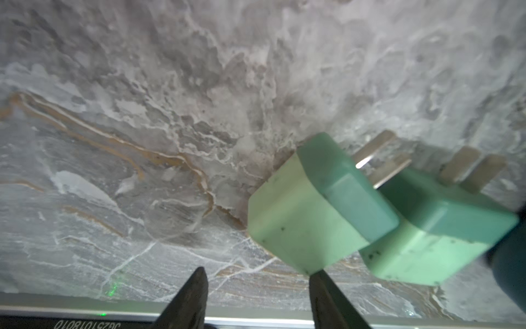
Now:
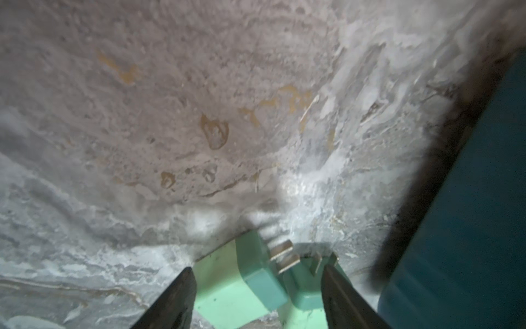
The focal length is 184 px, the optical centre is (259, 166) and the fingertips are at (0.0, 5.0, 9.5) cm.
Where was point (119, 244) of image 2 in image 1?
[193, 77]
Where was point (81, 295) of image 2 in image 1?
[137, 158]
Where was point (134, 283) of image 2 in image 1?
[203, 155]
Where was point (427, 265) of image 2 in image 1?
out of view
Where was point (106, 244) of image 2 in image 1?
[175, 72]
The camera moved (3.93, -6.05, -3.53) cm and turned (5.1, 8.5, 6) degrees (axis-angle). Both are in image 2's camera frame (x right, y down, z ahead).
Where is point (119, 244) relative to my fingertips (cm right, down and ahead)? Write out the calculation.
In image 1: (193, 77)
Lens distortion: small
With the camera's turn undone = (193, 77) rotated by (-5.1, -8.5, -6) degrees = (155, 100)
Shift in y = 100 - 244 = -144 px
Pixels from centre = 100 - 166 = -66 px
Depth = (focal length · move down - pixels from centre · move ahead) / shift = (184 · (-6.05) - (-66) · (-3.53)) / (-144) = (-1113.2 - 232.98) / (-144) = -1346.18 / (-144) = 9.3 cm
Right of the camera ≈ -7.0 cm
Down from the camera ≈ 3.7 cm
From the fingertips = (right, down, depth) - fingertips = (-7.0, 3.7, 9.3) - (0.0, 5.0, 9.5) = (-7.0, -1.3, -0.2) cm
Is that point where the fingertips would close? no
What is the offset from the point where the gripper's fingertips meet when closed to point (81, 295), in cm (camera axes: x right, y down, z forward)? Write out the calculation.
In image 1: (137, 158)
Lens distortion: small
With the camera's turn undone = (137, 158) rotated by (-5.1, -8.5, -6) degrees = (93, 190)
Shift in y = 190 - 295 = -105 px
Pixels from centre = 190 - 166 = 24 px
Depth = (focal length · move down - pixels from centre · move ahead) / shift = (184 · (-6.05) - 24 · (-3.53)) / (-105) = (-1113.2 - (-84.72)) / (-105) = -1028.48 / (-105) = 9.8 cm
Right of the camera ≈ -9.5 cm
Down from the camera ≈ 6.4 cm
From the fingertips = (right, down, depth) - fingertips = (-9.5, 6.4, 9.8) - (0.0, 5.0, 9.5) = (-9.5, 1.4, 0.3) cm
Is that point where the fingertips would close? no
